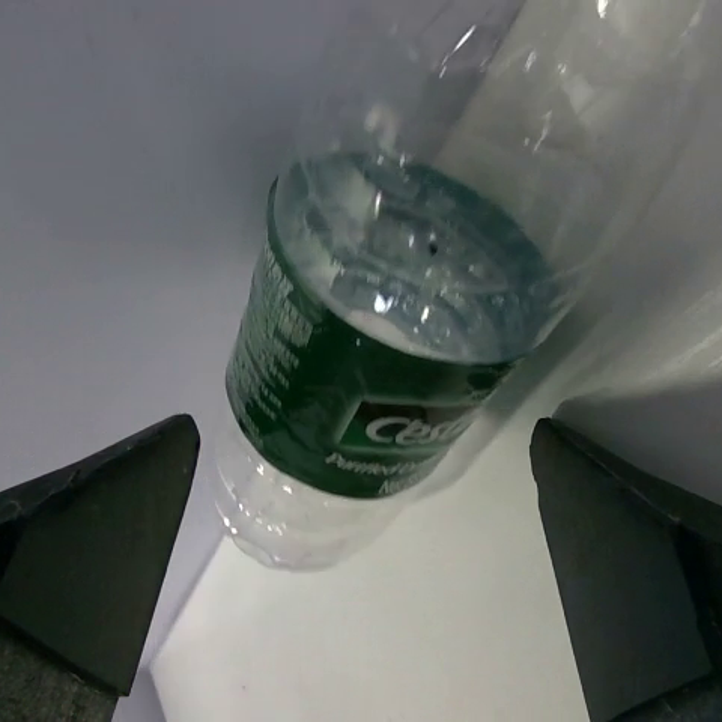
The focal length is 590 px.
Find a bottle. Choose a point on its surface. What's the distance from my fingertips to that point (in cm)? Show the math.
Where the fingertips would meet: at (361, 432), depth ≈ 14.9 cm
Bottle: at (417, 269), depth ≈ 11.3 cm
Ahead = object depth − fingertip depth = 11.3 − 14.9 = -3.6 cm
Right of the fingertips ≈ 1.2 cm
Down from the fingertips ≈ -3.6 cm
Straight-line distance = √(ahead² + right² + down²) = √((-3.6)² + 1.2² + (-3.6)²) = 5.2 cm
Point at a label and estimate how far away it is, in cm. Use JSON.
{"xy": [352, 414], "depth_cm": 11.8}
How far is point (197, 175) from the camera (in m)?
0.140
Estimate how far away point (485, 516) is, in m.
0.174
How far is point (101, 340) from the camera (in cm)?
17.9
